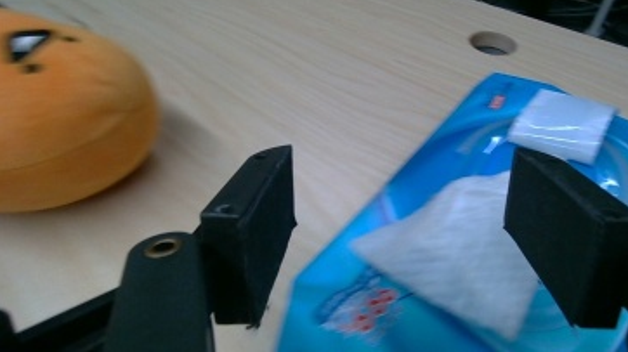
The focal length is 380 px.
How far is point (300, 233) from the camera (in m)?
0.231
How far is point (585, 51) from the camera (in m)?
0.386
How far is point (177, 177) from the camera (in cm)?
26.1
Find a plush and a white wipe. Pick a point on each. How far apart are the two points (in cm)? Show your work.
Plush: at (77, 103), depth ≈ 19.8 cm
White wipe: at (562, 122), depth ≈ 18.0 cm
Offset in the image plane ≈ 24.7 cm
Depth offset = 19.8 - 18.0 = 1.8 cm
Straight-line distance = sqrt(offset in the image plane^2 + depth offset^2) = sqrt(24.7^2 + 1.8^2) = 24.8 cm
